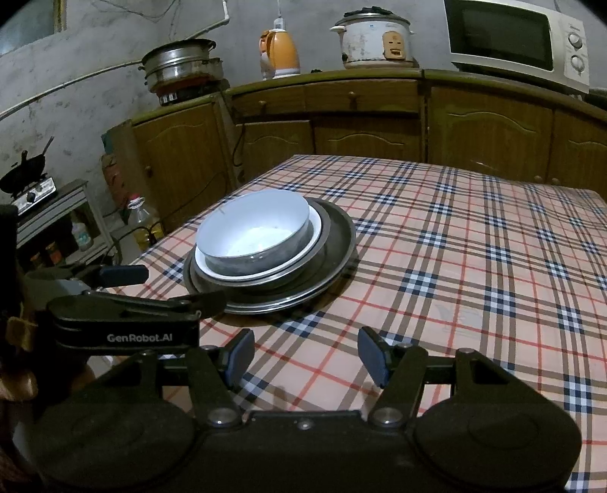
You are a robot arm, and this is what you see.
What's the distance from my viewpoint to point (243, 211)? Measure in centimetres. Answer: about 35.2 cm
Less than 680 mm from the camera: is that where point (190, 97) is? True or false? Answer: false
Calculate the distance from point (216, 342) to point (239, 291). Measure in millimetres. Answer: about 59 mm
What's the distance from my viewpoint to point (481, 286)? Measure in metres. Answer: about 0.280 m
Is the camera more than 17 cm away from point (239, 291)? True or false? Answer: true
